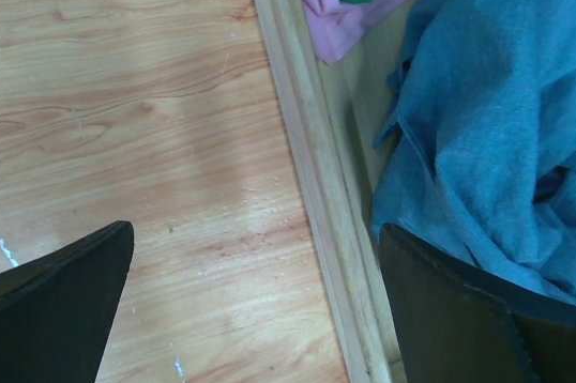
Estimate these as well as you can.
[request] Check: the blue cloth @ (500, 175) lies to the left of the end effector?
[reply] no
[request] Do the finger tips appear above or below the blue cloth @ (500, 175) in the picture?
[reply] below
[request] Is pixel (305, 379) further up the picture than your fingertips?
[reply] no
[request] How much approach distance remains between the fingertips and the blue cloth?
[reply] 5.9 centimetres
